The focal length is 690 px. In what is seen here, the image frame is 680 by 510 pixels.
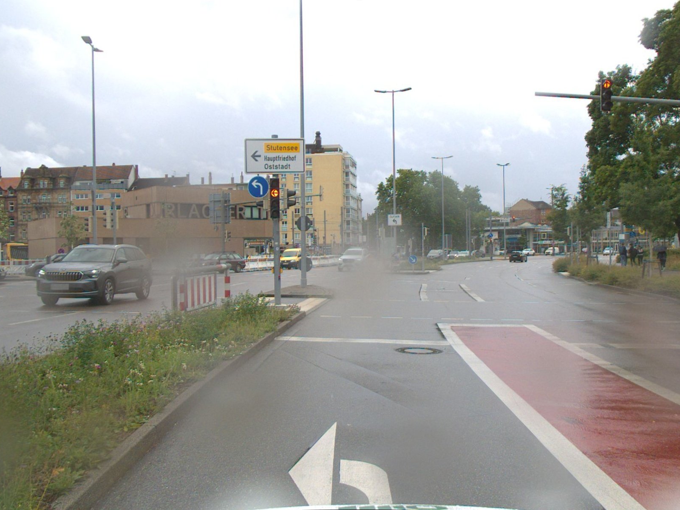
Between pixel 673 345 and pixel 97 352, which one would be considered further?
pixel 673 345

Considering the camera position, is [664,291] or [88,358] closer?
[88,358]

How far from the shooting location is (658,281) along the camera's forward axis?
24750 millimetres

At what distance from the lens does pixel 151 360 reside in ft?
23.4

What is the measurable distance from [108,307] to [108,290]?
3.82ft

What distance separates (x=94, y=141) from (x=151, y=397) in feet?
114

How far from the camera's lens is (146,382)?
6917 millimetres

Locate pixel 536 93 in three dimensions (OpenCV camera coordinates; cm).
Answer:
(537, -420, 1855)

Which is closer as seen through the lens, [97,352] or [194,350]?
[97,352]

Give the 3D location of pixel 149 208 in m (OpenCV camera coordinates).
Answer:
(-18.53, -4.31, 67.34)

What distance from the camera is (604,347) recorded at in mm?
10996

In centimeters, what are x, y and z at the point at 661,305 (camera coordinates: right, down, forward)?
(951, 141, 2009)

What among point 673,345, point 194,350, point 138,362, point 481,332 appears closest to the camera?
point 138,362

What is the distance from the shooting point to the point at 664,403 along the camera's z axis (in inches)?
279

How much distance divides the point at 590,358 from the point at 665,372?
4.22 feet

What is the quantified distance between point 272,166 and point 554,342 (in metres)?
10.2

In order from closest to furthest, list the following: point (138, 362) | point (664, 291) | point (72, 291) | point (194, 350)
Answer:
point (138, 362), point (194, 350), point (72, 291), point (664, 291)

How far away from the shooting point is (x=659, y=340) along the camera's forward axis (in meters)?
12.2

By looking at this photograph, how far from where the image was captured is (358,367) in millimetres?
8968

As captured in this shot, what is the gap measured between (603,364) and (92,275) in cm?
1421

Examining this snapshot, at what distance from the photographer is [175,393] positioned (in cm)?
659

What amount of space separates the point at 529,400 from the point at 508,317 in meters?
9.47

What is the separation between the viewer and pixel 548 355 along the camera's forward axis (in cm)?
1036
